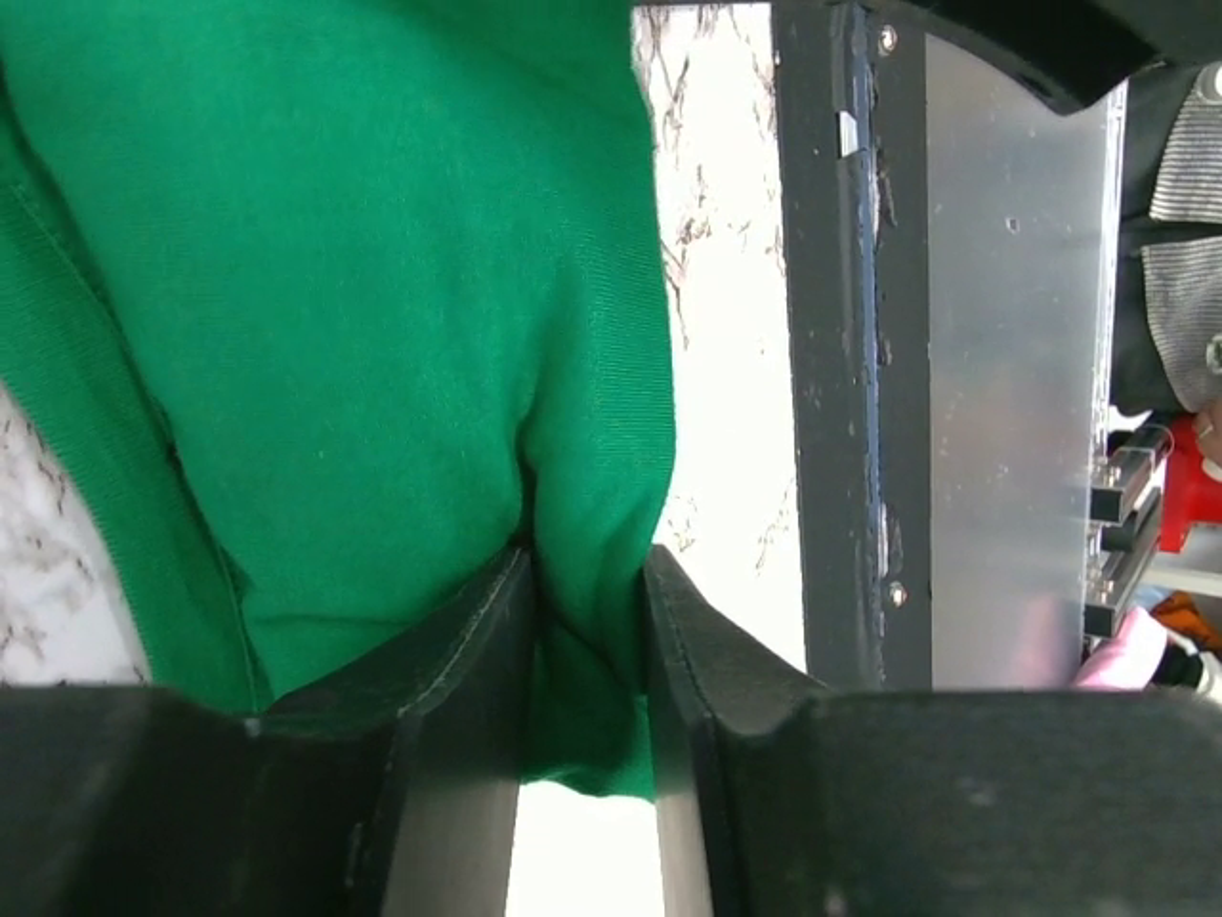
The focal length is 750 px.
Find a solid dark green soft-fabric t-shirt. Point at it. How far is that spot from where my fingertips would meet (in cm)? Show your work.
Where the fingertips would meet: pixel (584, 562), depth ≈ 14.9 cm
Solid dark green soft-fabric t-shirt: pixel (333, 300), depth ≈ 11.7 cm
Forward = object depth − fingertip depth = 11.7 − 14.9 = -3.2 cm
Right of the fingertips ≈ -3.8 cm
Down from the fingertips ≈ -4.5 cm
Total distance = √(forward² + right² + down²) = √((-3.2)² + (-3.8)² + (-4.5)²) = 6.7 cm
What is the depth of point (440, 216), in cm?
12.0
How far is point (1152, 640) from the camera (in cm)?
75.4
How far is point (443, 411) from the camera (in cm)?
12.5
